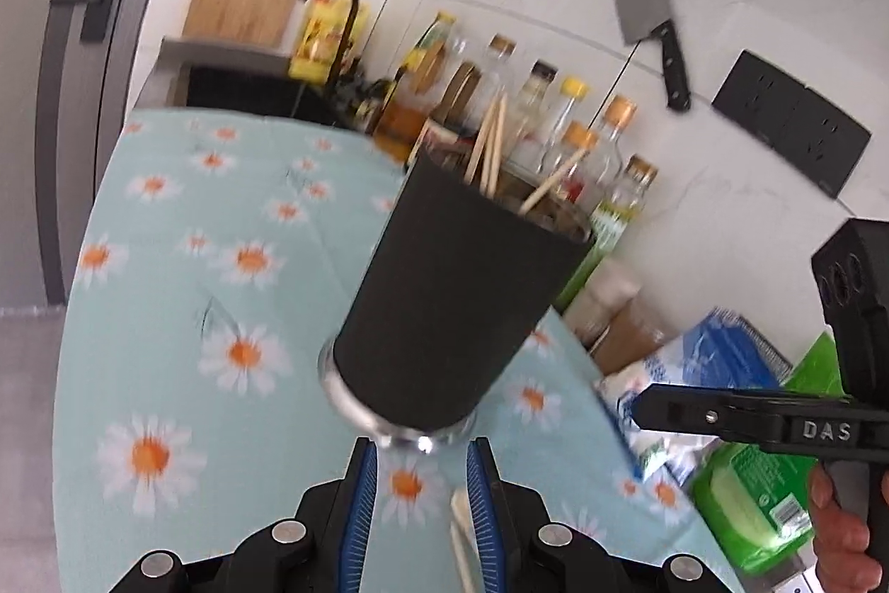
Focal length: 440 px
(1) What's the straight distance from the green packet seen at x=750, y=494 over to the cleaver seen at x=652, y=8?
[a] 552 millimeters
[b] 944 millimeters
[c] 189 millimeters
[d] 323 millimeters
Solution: a
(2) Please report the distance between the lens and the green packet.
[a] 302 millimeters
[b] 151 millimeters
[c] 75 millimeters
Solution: a
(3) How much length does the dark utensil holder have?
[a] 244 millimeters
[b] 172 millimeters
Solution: b
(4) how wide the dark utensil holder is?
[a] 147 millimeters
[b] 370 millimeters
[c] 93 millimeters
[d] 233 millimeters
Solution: c
